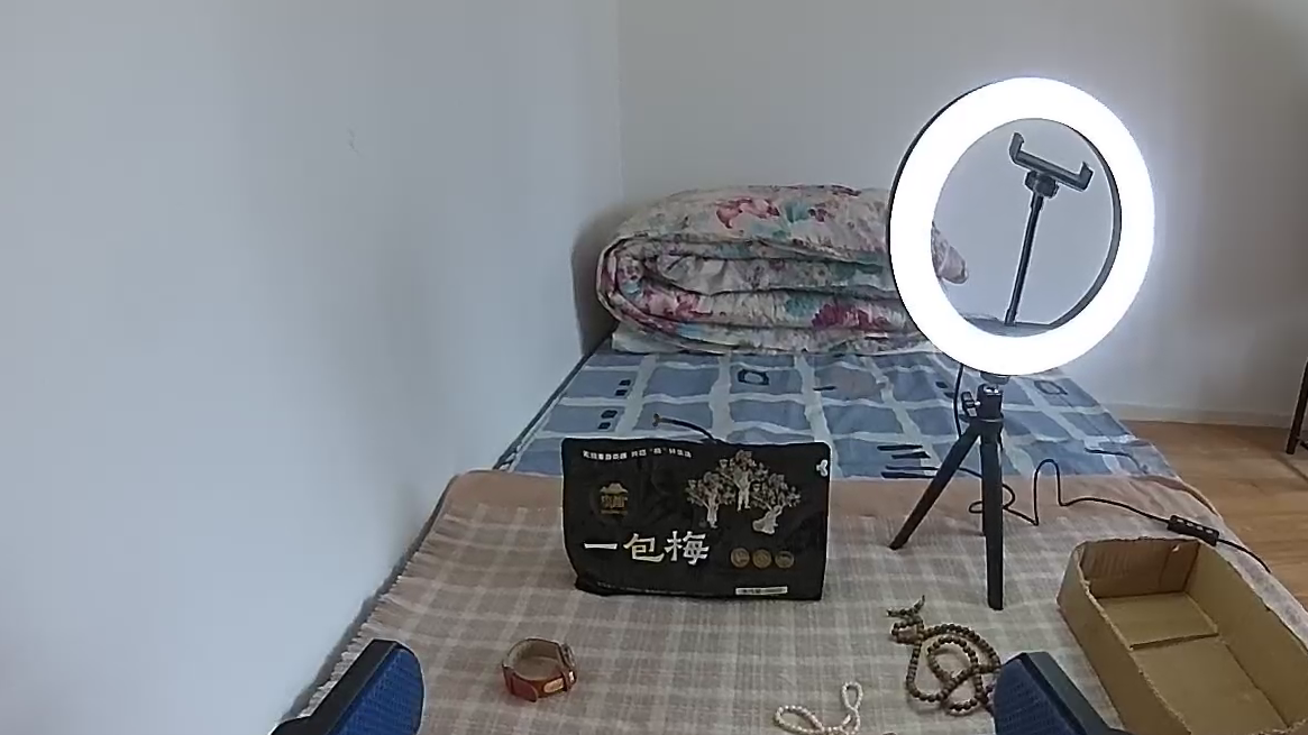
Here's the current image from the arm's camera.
narrower than 100mm, the black snack bag? (Y/N)
N.
How long would the black snack bag be if I held it up to a ruler?
About 233mm.
How do the black snack bag and the brown watch compare, which is closer to the camera?
The brown watch.
How far is the brown watch near [539, 665] away from the black snack bag near [676, 518]?
About 179mm.
